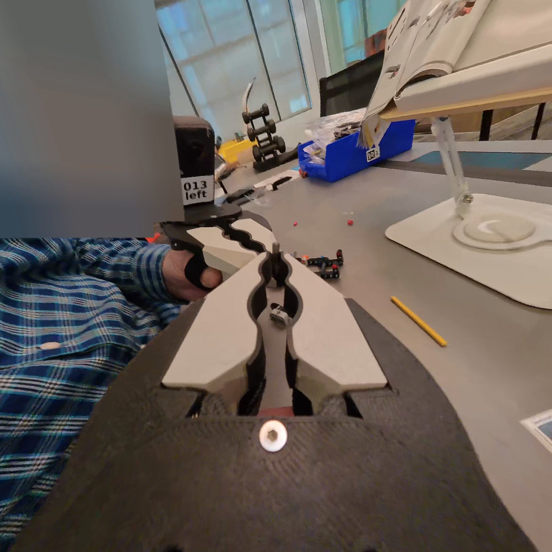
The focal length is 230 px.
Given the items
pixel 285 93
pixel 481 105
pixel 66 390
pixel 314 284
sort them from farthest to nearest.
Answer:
1. pixel 285 93
2. pixel 481 105
3. pixel 66 390
4. pixel 314 284

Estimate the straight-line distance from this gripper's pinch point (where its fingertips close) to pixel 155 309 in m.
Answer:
0.255

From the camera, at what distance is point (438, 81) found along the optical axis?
0.731 feet

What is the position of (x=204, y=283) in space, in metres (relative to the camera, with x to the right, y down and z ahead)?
(-0.061, 0.007, 0.199)

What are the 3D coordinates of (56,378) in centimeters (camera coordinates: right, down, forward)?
(-14.6, 6.8, 15.4)

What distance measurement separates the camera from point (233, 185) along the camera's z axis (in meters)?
1.271

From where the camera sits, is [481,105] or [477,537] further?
[481,105]

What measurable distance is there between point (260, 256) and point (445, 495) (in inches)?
4.08

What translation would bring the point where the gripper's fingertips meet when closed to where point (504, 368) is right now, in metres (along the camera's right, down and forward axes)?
(0.171, 0.085, 0.022)

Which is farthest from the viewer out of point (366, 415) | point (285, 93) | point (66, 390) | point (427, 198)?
point (285, 93)

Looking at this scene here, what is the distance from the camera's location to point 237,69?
4203 mm

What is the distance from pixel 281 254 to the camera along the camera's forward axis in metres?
0.129

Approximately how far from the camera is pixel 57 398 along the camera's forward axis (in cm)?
15.2

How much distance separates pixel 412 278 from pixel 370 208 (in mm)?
233

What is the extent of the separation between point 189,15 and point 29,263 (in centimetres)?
558.1

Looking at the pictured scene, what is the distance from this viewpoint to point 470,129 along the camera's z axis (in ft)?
8.296

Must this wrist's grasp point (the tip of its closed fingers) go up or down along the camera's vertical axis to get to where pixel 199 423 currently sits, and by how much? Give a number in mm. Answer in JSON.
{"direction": "down", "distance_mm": 47}

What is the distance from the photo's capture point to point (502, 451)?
141 mm

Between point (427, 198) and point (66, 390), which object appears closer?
point (66, 390)

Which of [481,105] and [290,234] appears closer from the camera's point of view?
[481,105]

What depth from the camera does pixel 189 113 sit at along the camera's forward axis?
4121 mm

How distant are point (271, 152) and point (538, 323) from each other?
131.4cm

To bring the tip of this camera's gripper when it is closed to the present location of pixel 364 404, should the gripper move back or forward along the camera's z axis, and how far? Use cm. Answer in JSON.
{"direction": "back", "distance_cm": 9.3}

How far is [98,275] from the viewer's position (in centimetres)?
29.2

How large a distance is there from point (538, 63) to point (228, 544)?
0.944 feet

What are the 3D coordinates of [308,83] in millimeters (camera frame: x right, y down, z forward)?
(631, -3753, 4515)

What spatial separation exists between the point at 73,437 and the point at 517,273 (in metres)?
0.404
